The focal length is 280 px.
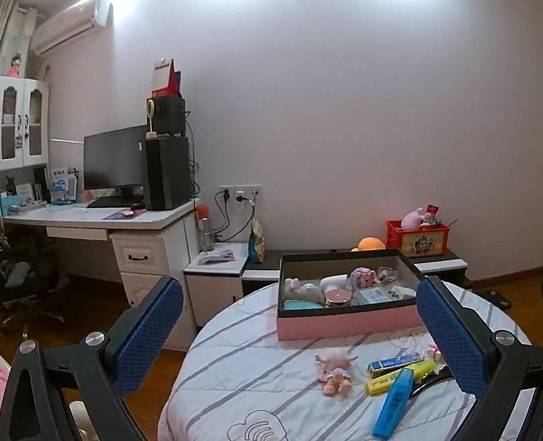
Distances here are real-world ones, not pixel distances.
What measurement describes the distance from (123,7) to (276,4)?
3.838ft

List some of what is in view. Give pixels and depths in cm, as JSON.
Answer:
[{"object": "striped grey-white quilt", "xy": [258, 399], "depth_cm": 30.3}]

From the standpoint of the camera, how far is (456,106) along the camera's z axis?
4.376 feet

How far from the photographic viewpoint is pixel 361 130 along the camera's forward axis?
1.45 metres

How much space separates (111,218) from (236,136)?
817mm

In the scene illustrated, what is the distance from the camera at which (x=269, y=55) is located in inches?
55.32

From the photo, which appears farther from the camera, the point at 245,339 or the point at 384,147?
the point at 384,147

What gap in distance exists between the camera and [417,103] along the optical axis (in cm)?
136.8

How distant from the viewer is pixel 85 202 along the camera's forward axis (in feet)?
5.57

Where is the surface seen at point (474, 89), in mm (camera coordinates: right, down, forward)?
(1260, -802, 1285)

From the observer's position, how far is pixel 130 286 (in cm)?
124.3

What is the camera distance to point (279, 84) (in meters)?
1.44

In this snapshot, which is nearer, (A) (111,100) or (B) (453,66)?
(B) (453,66)

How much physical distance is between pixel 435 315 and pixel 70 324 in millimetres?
2081

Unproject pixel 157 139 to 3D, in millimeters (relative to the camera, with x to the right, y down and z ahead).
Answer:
(-562, -379, 1249)

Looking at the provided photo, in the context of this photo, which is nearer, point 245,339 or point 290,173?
point 245,339

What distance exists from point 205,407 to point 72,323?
1775mm
